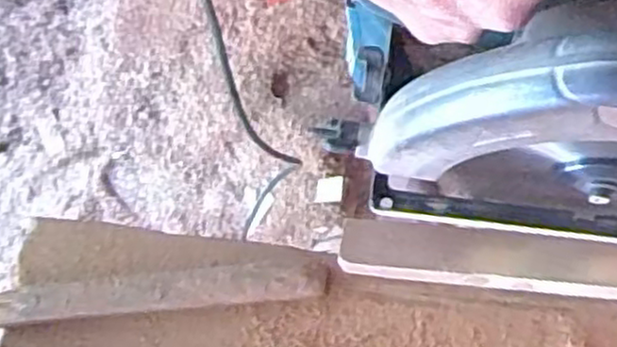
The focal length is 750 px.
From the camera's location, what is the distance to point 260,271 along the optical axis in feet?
1.559

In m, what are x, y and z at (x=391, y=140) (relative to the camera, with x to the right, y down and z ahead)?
(0.037, -0.015, 0.334)

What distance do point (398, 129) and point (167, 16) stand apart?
97.0cm

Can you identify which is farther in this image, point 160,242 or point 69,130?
point 69,130

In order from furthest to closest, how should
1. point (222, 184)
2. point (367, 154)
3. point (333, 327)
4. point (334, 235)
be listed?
1. point (222, 184)
2. point (334, 235)
3. point (333, 327)
4. point (367, 154)

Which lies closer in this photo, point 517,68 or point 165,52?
point 517,68

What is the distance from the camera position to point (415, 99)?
31.5cm

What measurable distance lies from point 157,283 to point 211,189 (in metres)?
0.718

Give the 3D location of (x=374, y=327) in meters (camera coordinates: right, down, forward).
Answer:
(0.041, 0.097, 0.471)

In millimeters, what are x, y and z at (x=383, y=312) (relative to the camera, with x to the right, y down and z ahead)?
(48, 88, 474)

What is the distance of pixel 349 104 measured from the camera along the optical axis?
1.156 metres

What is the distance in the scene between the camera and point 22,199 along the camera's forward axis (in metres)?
1.266

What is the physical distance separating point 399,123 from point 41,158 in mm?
1088

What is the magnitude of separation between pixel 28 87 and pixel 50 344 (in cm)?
95.6

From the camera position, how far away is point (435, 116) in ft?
0.998

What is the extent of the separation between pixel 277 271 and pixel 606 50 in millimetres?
270

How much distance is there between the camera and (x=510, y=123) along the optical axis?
0.287m

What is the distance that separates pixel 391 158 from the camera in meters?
0.344

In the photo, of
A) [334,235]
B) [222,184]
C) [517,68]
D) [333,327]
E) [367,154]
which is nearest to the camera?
[517,68]

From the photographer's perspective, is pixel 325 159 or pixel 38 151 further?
pixel 38 151

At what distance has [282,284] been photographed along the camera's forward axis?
473 millimetres

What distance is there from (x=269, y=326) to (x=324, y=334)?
0.035m

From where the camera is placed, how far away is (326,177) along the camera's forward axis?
3.543ft
